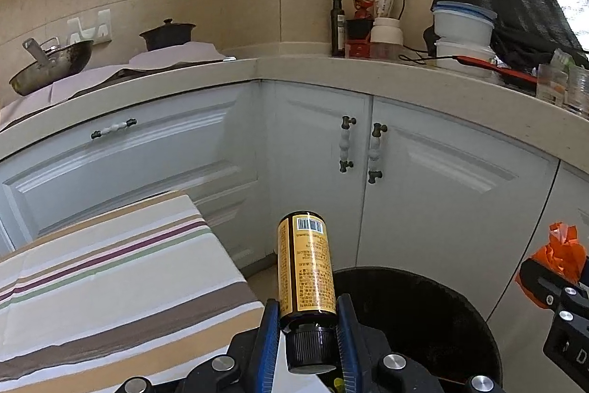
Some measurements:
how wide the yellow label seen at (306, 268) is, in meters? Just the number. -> 0.015
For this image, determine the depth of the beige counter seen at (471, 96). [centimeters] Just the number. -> 31.1
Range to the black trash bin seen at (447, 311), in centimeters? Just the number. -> 34.7
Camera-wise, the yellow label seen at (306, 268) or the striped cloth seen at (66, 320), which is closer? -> yellow label
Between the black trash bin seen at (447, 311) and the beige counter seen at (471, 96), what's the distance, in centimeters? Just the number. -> 28.7
